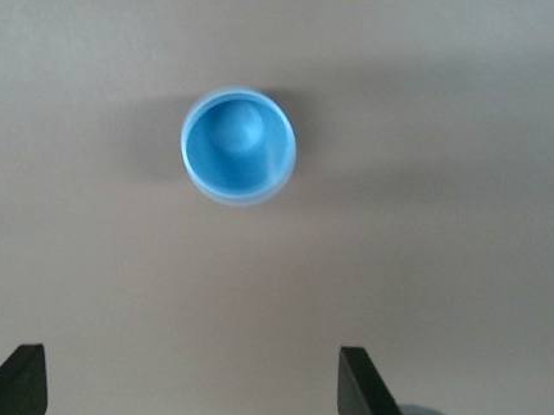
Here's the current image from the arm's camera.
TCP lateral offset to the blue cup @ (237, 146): 2.3 cm right
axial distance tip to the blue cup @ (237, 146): 28.2 cm
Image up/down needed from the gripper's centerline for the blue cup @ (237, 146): up
